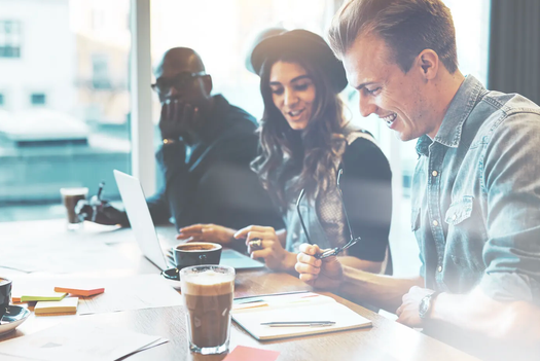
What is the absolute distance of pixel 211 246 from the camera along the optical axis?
4.51 ft

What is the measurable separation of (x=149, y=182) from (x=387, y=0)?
88.4 inches

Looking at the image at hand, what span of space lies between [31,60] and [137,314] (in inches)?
101

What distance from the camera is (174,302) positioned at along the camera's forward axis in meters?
1.18

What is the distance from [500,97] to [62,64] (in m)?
2.64

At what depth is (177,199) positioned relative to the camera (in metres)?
2.42

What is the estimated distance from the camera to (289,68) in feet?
6.63

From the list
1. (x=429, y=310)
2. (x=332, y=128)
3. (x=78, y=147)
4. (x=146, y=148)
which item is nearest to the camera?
(x=429, y=310)

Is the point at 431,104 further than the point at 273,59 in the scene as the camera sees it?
No

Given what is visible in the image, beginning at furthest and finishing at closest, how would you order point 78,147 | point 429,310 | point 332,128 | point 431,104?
point 78,147 → point 332,128 → point 431,104 → point 429,310

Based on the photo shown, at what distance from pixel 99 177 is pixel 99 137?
1.84ft

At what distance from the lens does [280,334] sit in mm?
973

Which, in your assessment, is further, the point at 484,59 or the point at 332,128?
the point at 484,59

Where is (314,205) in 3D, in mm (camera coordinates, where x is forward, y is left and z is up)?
(1966, -144, -80)

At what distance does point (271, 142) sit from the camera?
2.18 metres

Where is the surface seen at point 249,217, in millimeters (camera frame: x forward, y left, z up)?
(2353, 81, -145)

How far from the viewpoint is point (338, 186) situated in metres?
1.86

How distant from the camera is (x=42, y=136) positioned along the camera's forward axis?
3559 mm

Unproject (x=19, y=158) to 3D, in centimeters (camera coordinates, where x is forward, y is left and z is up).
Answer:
(406, 171, 15)

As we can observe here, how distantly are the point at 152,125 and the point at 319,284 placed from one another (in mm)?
2181

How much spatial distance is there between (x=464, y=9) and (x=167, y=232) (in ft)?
8.70

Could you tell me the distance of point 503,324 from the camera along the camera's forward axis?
1030mm

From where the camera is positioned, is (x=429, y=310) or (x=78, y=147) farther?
(x=78, y=147)
